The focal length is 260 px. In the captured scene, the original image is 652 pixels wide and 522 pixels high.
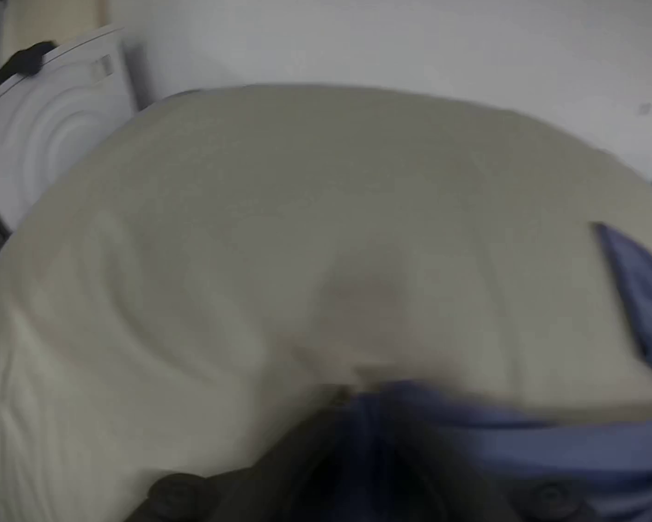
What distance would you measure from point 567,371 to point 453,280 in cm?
10.8

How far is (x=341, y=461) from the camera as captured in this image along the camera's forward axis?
0.07 metres

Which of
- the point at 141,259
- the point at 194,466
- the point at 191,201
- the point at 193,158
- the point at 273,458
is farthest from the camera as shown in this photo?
the point at 193,158

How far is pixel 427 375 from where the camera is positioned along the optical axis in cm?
12.7

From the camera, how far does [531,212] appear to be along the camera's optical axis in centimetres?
22.7

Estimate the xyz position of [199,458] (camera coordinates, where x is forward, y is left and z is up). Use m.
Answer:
(0.101, 0.070, -0.099)

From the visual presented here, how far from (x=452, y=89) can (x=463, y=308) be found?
62.4 cm

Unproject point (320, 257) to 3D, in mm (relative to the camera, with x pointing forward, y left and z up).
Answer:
(190, 4, 3)

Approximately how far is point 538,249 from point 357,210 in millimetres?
174

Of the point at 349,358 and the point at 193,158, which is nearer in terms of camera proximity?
the point at 349,358

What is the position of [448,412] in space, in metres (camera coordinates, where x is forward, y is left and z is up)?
(0.109, -0.060, -0.078)

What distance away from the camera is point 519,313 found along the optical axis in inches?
5.80

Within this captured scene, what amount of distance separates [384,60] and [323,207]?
21.53 inches

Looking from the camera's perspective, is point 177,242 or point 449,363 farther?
point 177,242

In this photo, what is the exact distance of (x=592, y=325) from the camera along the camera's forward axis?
0.13 metres

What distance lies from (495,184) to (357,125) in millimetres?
234

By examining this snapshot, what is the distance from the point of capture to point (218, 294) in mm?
171

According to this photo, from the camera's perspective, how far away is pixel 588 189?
0.934 ft

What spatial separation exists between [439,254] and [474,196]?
0.368 feet

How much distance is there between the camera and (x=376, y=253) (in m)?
0.19

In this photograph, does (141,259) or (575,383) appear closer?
(575,383)

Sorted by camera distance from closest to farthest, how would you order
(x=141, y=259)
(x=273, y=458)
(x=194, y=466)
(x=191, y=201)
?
1. (x=273, y=458)
2. (x=194, y=466)
3. (x=141, y=259)
4. (x=191, y=201)

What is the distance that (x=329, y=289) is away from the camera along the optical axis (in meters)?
0.17
